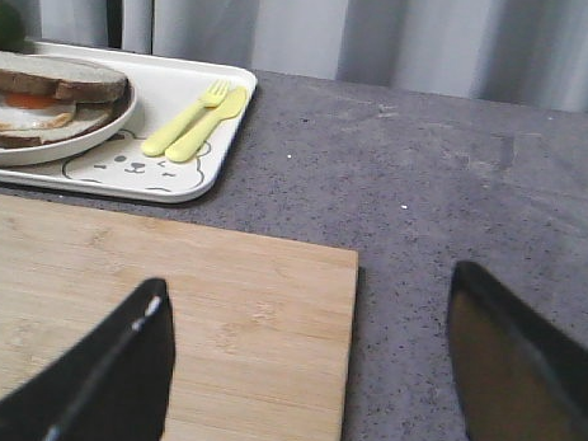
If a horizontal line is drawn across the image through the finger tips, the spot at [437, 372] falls below it.
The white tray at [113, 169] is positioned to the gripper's left.
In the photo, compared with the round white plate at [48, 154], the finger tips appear lower.
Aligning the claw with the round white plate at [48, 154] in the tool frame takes 21.2 cm to the left and 11.4 cm down.
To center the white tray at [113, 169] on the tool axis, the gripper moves 16.4 cm to the left and 13.0 cm down.
